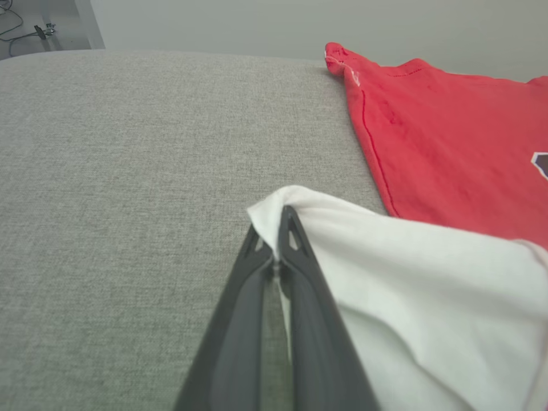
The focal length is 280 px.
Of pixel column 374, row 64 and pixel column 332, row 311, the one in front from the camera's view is pixel column 332, row 311.
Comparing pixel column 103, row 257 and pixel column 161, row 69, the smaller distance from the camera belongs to pixel column 103, row 257.
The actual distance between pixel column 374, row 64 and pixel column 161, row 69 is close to 21.0 cm.
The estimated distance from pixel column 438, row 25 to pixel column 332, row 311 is 59.0 cm.
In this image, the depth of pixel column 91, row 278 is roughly 12.3 cm.
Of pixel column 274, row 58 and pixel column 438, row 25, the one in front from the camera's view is pixel column 274, row 58.
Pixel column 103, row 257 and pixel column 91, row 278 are 1.0 cm apart.
